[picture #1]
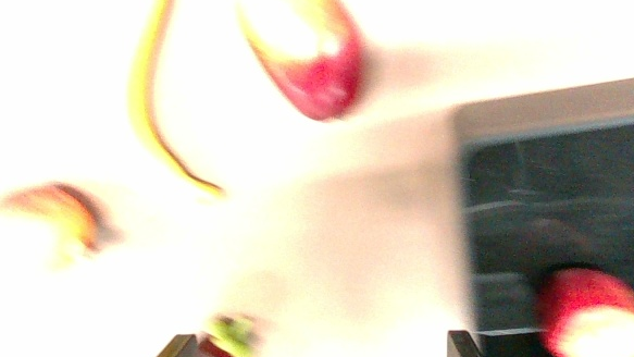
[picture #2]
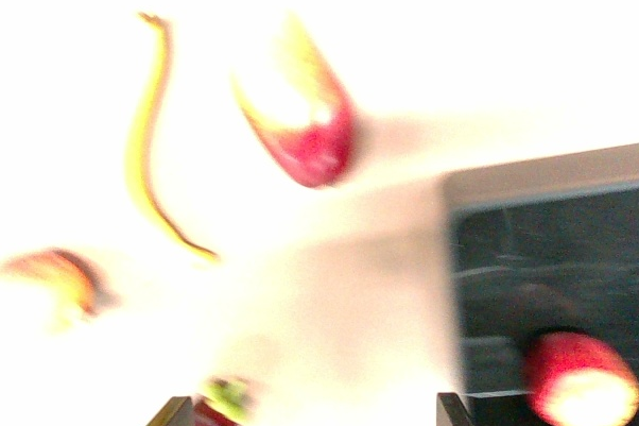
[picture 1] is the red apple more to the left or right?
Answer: right
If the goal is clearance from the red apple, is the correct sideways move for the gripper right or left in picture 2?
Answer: left
